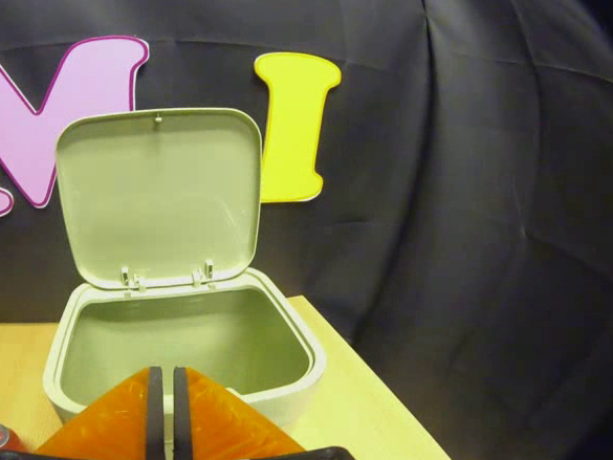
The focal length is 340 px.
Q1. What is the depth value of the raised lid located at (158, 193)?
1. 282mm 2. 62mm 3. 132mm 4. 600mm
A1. 1

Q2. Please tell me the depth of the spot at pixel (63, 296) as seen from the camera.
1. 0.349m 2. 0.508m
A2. 2

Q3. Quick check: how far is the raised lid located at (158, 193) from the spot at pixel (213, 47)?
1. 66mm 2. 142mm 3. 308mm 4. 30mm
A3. 3

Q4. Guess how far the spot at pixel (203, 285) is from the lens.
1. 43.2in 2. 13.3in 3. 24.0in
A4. 2

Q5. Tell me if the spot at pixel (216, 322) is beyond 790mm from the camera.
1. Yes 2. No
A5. 2

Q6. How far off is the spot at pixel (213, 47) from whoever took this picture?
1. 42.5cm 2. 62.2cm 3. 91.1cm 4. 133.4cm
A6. 1

